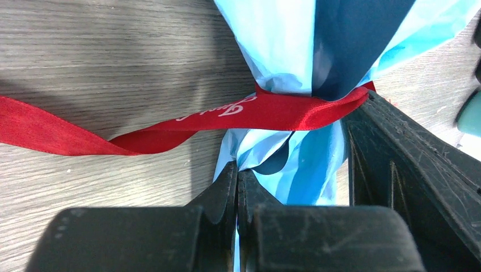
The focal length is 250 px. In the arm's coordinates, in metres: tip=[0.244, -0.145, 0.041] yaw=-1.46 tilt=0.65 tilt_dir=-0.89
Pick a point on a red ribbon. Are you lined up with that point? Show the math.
Red ribbon: at (34, 130)
Where the gripper would land if lowered straight down: (211, 143)
Offset right in the picture ≈ -0.087 m
Offset up in the picture ≈ 0.040 m
Picture right, in the arm's axes = (cos(yaw), sin(yaw)) = (cos(-1.46), sin(-1.46)) = (0.111, -0.994)
Picture up, in the arm's axes = (-sin(yaw), cos(yaw)) = (0.994, 0.111)
Move = offset right · picture right + offset up · picture up = -0.087 · (0.111, -0.994) + 0.040 · (0.994, 0.111) = (0.030, 0.091) m
Target = tip + move = (0.244, -0.145) + (0.030, 0.091) = (0.274, -0.054) m
Distance to move = √(0.030² + 0.091²) = 0.096 m
Lined up (within 0.02 m)? 0.096 ≥ 0.02, so no
